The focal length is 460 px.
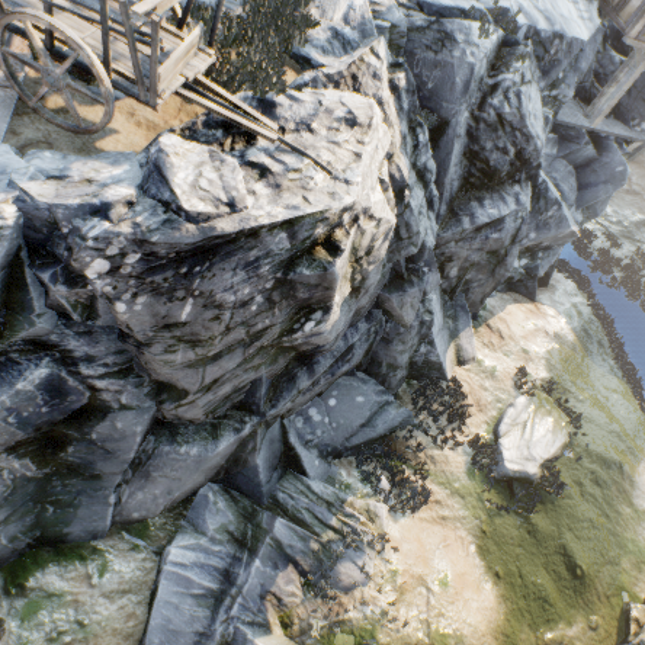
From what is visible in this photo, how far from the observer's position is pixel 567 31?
11.9m

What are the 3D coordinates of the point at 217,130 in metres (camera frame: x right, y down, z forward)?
(-1.23, -2.29, 5.58)

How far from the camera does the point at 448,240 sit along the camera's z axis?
38.3 ft

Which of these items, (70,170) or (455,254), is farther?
(455,254)

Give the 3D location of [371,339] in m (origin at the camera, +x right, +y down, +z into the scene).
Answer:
(1.13, 0.37, 10.49)

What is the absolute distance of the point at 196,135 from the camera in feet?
18.1

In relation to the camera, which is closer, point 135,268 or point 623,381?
point 135,268

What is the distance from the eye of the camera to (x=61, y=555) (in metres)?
8.70

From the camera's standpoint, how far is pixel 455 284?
44.4 feet

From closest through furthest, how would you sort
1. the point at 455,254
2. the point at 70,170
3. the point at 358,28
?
the point at 70,170
the point at 358,28
the point at 455,254

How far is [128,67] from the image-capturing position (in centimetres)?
502

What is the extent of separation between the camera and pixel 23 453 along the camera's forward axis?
6.45 meters

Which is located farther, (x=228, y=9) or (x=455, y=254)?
(x=455, y=254)

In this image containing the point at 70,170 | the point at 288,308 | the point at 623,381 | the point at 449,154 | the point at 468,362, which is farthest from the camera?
the point at 623,381

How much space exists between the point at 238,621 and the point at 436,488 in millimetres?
5853

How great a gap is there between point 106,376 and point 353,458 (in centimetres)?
742

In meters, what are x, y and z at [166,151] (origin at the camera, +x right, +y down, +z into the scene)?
(-1.58, -1.75, 4.83)

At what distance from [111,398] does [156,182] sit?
2.96 meters

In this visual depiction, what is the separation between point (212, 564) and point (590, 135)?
19614 mm

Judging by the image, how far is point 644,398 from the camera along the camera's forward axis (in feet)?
61.4

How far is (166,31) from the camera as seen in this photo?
218 inches

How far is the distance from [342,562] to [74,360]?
736cm

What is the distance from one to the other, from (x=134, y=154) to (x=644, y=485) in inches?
728
